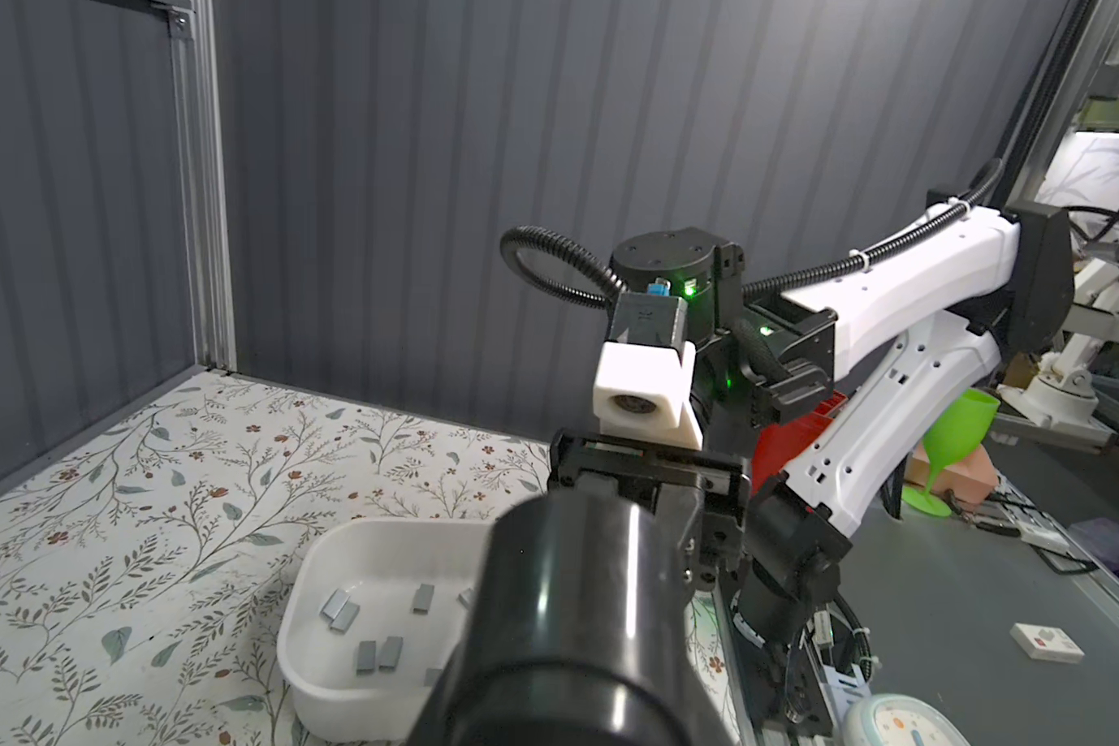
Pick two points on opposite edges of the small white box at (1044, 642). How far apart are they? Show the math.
Physical span ≈ 6.9 cm
Opposite edges: (1015, 639), (1078, 646)
Span in the image = √((1078 − 1015)² + (646 − 639)²) = 63 px
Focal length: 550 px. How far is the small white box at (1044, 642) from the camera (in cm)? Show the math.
Distance from the camera = focal length × physical span / span in the image = 550 × 6.9 / 63 = 60.2 cm
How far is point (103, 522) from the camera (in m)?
0.519
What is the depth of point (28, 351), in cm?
56.9
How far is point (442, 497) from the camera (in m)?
0.637
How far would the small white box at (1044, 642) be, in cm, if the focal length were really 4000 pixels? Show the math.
Distance from the camera = focal length × physical span / span in the image = 4000 × 6.9 / 63 = 438.1 cm
